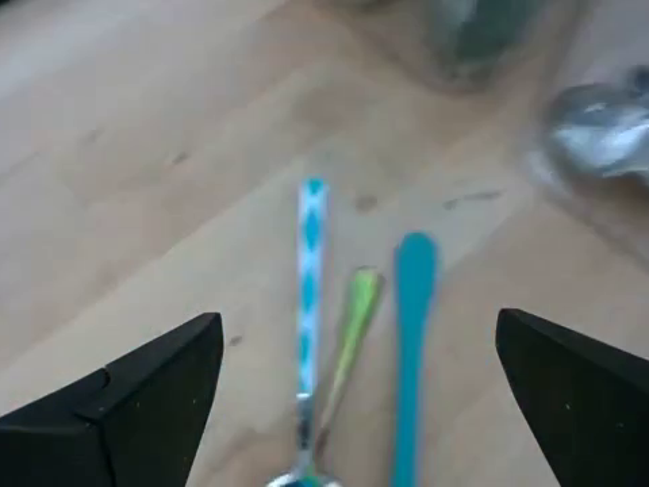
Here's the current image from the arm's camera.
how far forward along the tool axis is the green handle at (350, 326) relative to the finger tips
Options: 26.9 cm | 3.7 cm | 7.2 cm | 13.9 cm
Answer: 7.2 cm
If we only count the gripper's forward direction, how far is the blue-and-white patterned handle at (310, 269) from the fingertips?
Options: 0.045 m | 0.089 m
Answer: 0.089 m
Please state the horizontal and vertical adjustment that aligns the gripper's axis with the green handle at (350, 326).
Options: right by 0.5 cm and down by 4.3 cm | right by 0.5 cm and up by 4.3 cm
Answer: right by 0.5 cm and down by 4.3 cm
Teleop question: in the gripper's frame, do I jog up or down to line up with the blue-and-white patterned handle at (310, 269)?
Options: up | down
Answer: down
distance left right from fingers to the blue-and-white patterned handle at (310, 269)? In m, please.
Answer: left by 0.013 m
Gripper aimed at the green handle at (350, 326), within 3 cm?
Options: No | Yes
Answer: No
